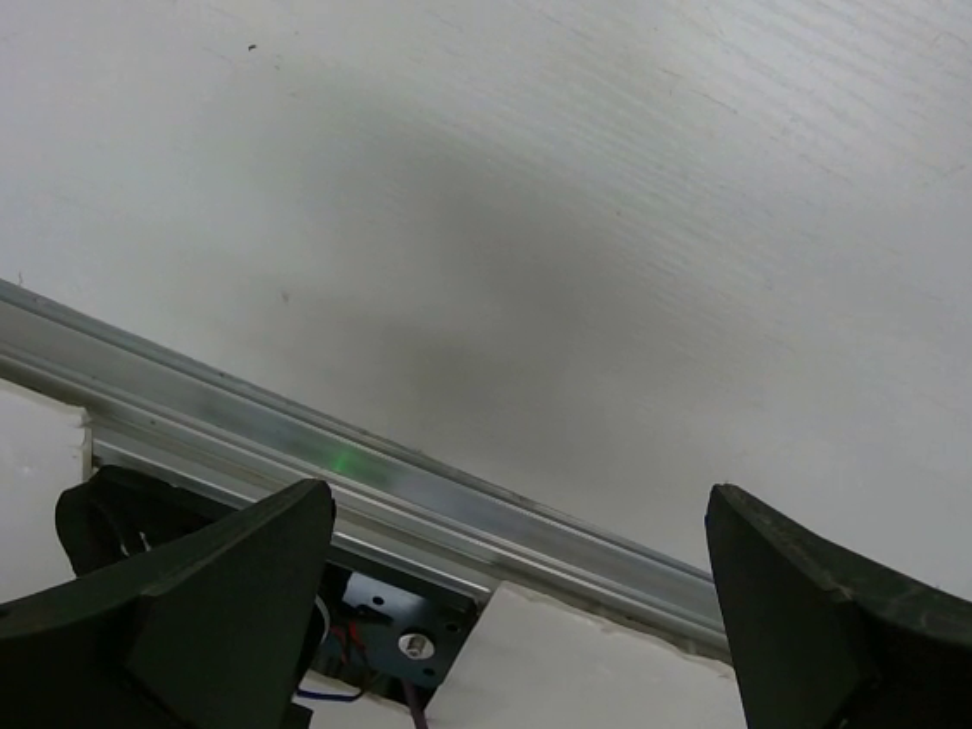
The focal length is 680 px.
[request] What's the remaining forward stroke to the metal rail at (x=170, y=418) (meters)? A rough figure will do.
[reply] Along where the gripper points, the separation between its tips and the metal rail at (x=170, y=418) is 0.12 m.
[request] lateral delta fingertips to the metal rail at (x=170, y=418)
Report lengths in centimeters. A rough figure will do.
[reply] The arm's lateral step to align the jaws with the metal rail at (x=170, y=418) is 17 cm left.
